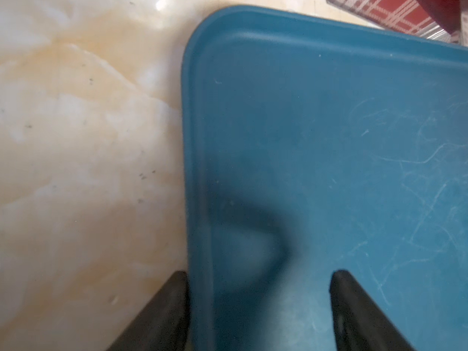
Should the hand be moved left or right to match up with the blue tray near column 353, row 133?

right

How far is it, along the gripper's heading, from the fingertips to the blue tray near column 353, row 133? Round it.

Estimated 6 cm.

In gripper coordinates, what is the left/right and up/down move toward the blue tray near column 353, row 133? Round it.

Move the gripper 5 cm right and 3 cm up.

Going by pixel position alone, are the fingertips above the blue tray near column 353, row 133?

No.

